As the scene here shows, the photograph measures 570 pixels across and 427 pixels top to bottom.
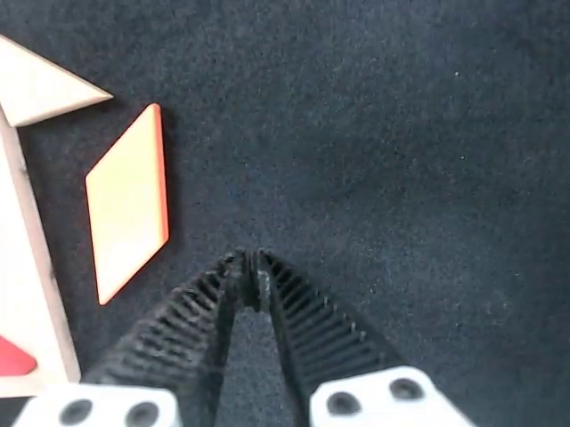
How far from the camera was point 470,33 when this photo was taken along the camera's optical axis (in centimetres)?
13.5

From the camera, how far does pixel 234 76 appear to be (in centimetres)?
14.0

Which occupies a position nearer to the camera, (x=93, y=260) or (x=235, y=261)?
(x=235, y=261)

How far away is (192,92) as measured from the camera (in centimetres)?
14.2

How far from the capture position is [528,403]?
16.5 centimetres

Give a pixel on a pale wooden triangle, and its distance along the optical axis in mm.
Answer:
[40,84], 135 mm

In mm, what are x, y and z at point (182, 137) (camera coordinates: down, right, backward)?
(-25, -35, -146)

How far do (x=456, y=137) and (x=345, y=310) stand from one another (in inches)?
3.13

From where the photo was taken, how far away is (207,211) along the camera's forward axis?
0.497 ft

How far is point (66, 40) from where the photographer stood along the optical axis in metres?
0.139

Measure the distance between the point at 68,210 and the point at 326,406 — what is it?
0.124 metres

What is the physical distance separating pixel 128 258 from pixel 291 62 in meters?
0.090

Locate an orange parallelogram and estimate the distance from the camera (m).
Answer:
[129,200], 0.143 m

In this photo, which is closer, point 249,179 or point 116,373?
point 116,373

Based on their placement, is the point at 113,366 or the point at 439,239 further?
the point at 439,239

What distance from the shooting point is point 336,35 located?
137mm

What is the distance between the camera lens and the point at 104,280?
149 mm

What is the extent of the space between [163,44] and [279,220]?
0.073 meters

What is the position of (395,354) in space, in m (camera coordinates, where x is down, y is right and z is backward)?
(0.032, 0.025, -0.087)
